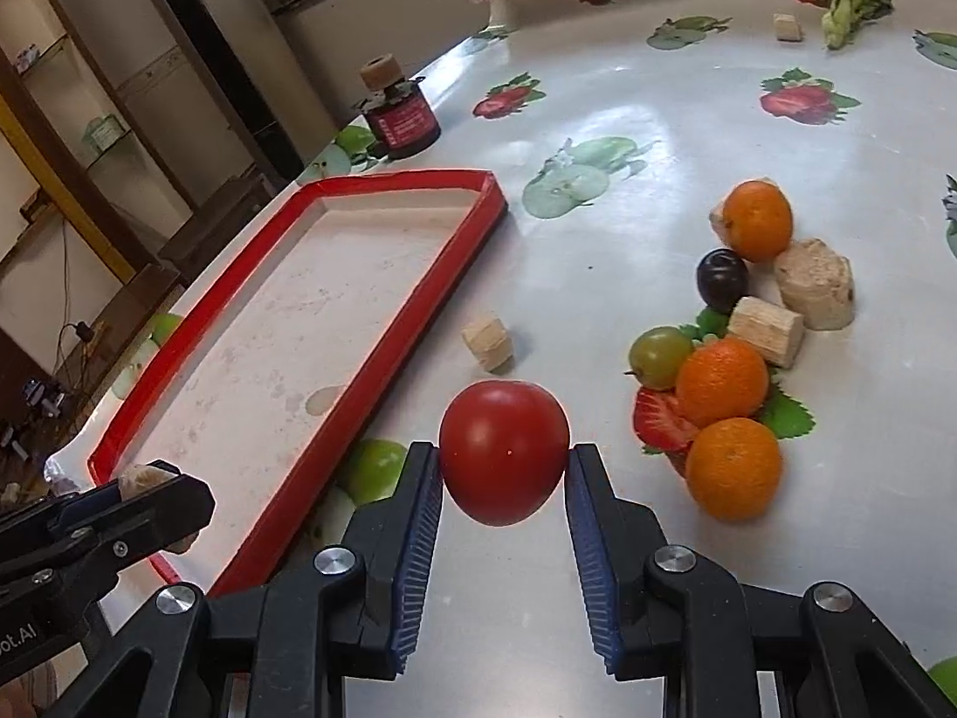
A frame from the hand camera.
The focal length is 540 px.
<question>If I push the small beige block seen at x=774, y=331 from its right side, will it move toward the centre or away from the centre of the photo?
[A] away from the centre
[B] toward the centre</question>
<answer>[B] toward the centre</answer>
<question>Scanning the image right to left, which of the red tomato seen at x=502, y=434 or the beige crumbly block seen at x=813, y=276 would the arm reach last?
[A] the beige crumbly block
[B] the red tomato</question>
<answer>[B] the red tomato</answer>
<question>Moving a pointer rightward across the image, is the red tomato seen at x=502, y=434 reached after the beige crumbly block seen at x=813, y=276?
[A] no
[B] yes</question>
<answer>[A] no</answer>
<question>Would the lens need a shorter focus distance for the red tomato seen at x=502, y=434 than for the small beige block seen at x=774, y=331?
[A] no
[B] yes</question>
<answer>[B] yes</answer>
